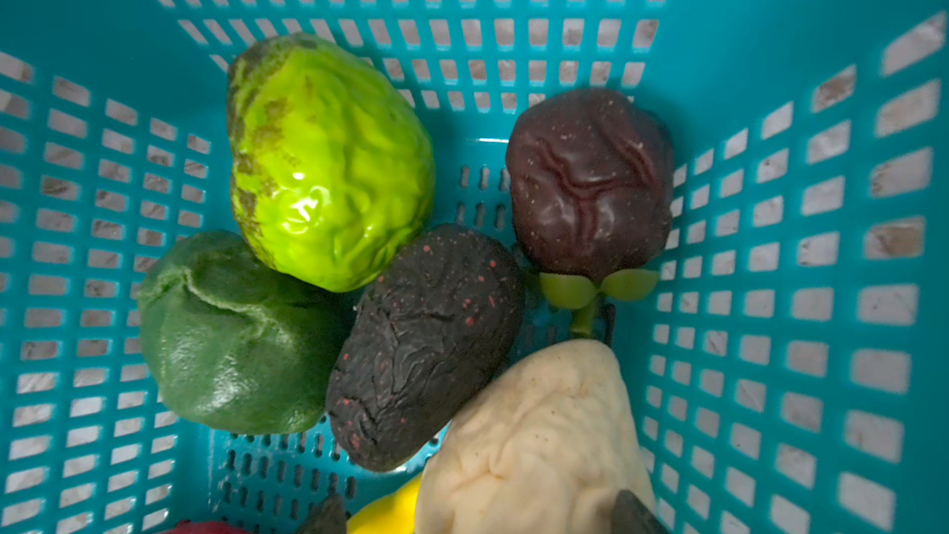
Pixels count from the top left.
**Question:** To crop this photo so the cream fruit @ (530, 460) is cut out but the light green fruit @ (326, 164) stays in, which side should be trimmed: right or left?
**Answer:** right

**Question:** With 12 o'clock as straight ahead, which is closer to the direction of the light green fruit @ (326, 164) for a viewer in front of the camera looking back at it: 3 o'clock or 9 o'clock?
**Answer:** 3 o'clock

